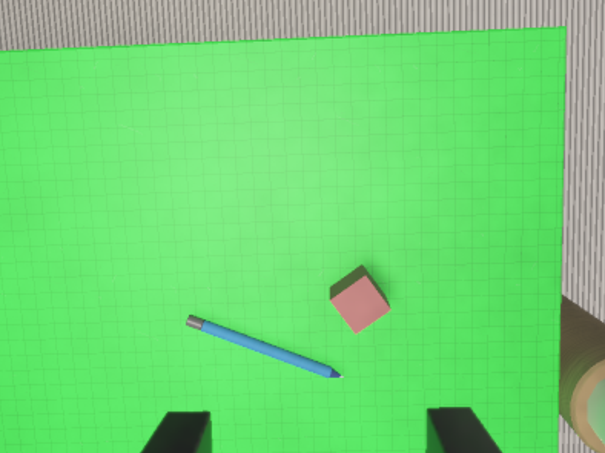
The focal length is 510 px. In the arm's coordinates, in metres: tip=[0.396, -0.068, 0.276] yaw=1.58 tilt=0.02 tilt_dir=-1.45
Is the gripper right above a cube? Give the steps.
Cube: at (358, 300)
Where the gripper would land: (323, 207)
Offset right in the image ≈ 0.025 m
Offset up in the image ≈ -0.067 m
Image right, in the arm's axes = (cos(yaw), sin(yaw)) = (cos(1.58), sin(1.58)) = (-0.009, 1.000)
Image up, in the arm's axes = (-sin(yaw), cos(yaw)) = (-1.000, -0.009)
Move = offset right × image right + offset up × image up = 0.025 × (-0.009, 1.000) + (-0.067) × (-1.000, -0.009) = (0.067, 0.026) m
Goal = tip + move = (0.396, -0.068) + (0.067, 0.026) = (0.463, -0.042) m
Distance to move = √(0.067² + 0.026²) = 0.072 m
Lined up (within 0.02 m)? 0.072 ≥ 0.02, so no
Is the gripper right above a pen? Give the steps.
Pen: at (261, 347)
Where the gripper would land: (323, 207)
Offset right in the image ≈ -0.053 m
Offset up in the image ≈ -0.115 m
Image right, in the arm's axes = (cos(yaw), sin(yaw)) = (cos(1.58), sin(1.58)) = (-0.009, 1.000)
Image up, in the arm's axes = (-sin(yaw), cos(yaw)) = (-1.000, -0.009)
Move = offset right × image right + offset up × image up = -0.053 × (-0.009, 1.000) + (-0.115) × (-1.000, -0.009) = (0.115, -0.052) m
Goal = tip + move = (0.396, -0.068) + (0.115, -0.052) = (0.511, -0.120) m
Distance to move = √(0.115² + (-0.052)²) = 0.126 m
Lined up (within 0.02 m)? 0.126 ≥ 0.02, so no
